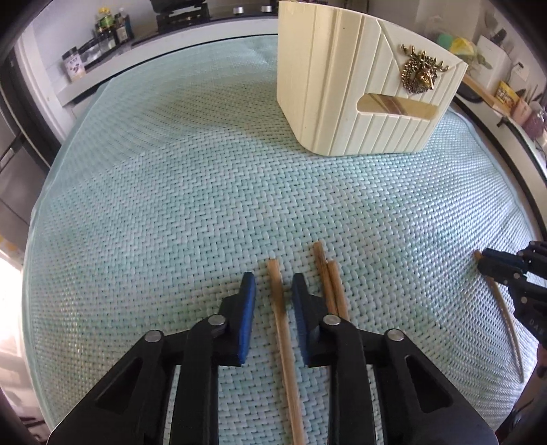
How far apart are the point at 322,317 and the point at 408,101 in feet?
0.554

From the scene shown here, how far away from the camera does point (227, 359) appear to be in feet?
0.197

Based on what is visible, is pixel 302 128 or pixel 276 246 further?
pixel 302 128

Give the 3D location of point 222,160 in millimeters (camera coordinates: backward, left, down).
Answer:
(-170, 42, -56)

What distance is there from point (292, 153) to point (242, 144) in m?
0.046

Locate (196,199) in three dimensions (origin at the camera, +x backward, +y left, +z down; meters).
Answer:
(-0.152, 0.057, -0.021)

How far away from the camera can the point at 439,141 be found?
0.666ft

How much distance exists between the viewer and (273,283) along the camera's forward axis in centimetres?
12.3

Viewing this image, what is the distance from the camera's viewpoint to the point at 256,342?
108 mm

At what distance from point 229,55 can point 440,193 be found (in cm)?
41.9

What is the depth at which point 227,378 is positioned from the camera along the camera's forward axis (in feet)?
0.321

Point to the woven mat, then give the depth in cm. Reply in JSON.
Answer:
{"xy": [171, 205], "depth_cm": 14.9}

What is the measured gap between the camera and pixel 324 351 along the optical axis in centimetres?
6.2

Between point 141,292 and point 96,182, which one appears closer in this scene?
point 141,292

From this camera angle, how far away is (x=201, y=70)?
274 millimetres

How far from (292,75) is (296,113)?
3.6 centimetres

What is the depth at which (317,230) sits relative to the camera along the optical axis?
141 millimetres
